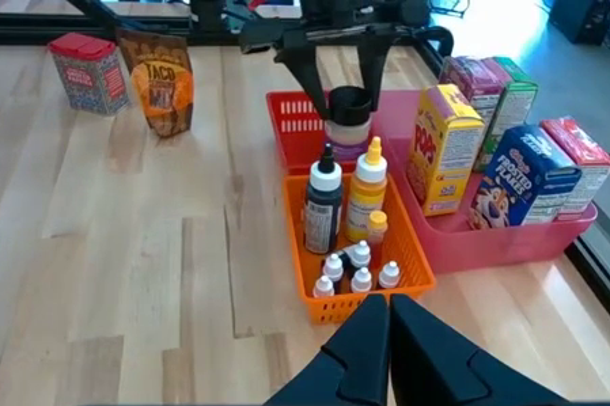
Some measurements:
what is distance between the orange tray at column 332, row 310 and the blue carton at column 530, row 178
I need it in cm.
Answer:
21.1 cm
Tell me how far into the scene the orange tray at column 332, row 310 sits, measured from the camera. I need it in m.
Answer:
0.372 m
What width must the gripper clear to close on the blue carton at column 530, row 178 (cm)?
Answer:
8.1 cm
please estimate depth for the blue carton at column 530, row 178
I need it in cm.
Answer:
39.4 cm
